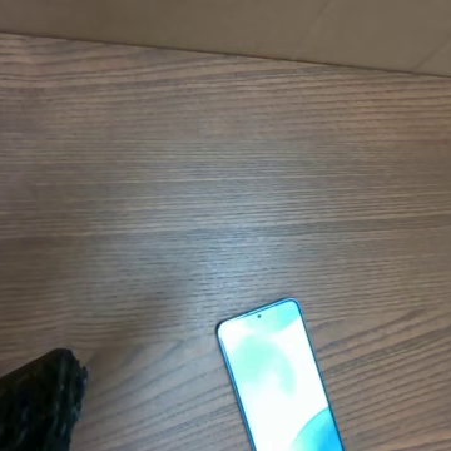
[request] What's the horizontal offset of the phone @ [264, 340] from the tool tip in this view (centimetres)? Round it. Format: JSON Positive means right.
[reply] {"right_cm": -1}
[request] How much reach is still needed along the approach axis to get level with the phone (centimetres)? Round it. Format: JSON
[reply] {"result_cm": 20}
